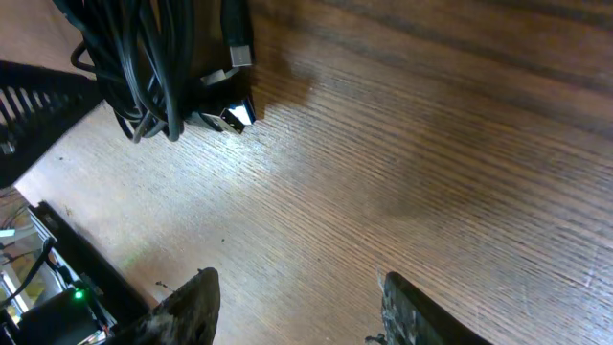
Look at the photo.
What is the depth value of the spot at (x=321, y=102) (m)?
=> 0.114 meters
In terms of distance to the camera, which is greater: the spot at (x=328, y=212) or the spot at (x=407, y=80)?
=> the spot at (x=328, y=212)
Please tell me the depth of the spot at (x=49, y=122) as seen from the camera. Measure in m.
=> 0.179 meters
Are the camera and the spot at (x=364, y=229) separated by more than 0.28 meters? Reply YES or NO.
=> NO
